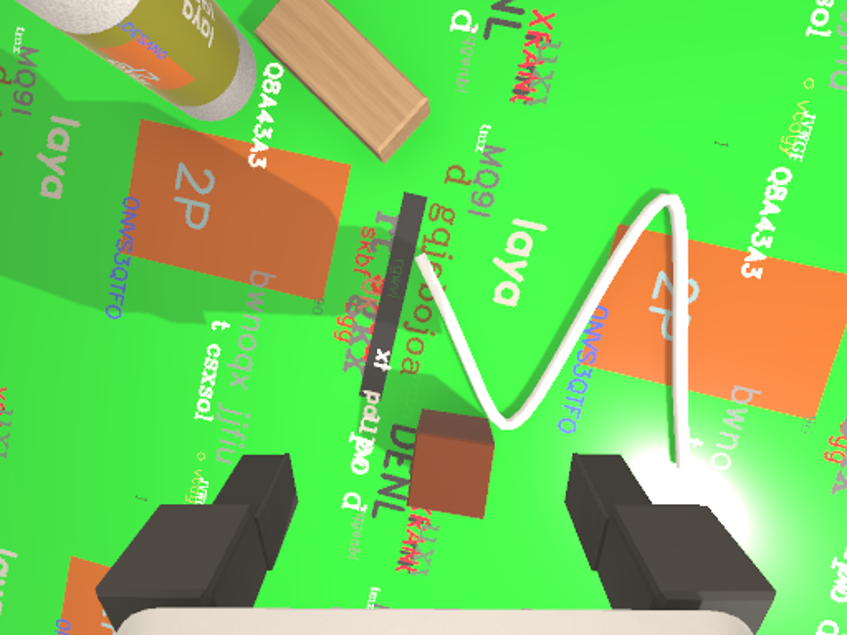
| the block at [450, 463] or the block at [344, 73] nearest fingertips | block at [450, 463] |
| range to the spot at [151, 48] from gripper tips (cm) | 17 |
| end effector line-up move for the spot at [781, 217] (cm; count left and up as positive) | -16, 7 |
